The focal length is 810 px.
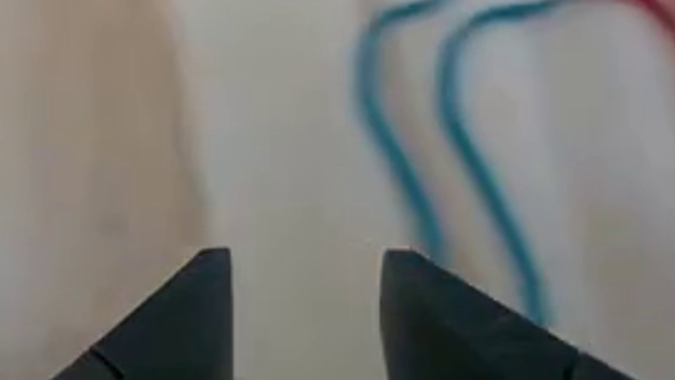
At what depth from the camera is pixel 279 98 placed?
0.160m

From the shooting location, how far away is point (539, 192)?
7.46 inches

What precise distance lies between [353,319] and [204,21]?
0.212ft

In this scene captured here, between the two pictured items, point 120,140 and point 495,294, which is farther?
point 495,294

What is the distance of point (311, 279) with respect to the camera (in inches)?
6.04

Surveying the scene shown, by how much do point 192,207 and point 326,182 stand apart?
2.9 centimetres

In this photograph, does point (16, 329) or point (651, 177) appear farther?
point (651, 177)

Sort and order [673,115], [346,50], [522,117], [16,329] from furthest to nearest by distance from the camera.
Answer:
[673,115], [522,117], [346,50], [16,329]

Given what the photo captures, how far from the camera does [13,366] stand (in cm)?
12.2

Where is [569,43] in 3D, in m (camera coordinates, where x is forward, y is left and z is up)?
(0.209, -0.058, 0.037)

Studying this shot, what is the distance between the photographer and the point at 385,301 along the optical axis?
106 mm

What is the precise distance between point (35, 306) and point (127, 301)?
1.5 cm

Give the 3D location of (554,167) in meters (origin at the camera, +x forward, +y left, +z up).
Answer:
(0.194, -0.050, 0.005)

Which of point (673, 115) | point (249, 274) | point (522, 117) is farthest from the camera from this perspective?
point (673, 115)

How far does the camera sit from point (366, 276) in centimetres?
16.0

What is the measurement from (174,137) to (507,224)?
0.078 meters

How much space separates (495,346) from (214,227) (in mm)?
77

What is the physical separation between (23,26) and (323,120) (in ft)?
0.202

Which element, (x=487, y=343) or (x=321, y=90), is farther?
(x=321, y=90)

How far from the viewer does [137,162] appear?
14.1 cm

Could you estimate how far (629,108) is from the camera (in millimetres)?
214

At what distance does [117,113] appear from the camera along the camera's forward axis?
0.141 meters

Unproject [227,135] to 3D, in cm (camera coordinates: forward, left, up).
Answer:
(15.2, 2.1, 1.0)
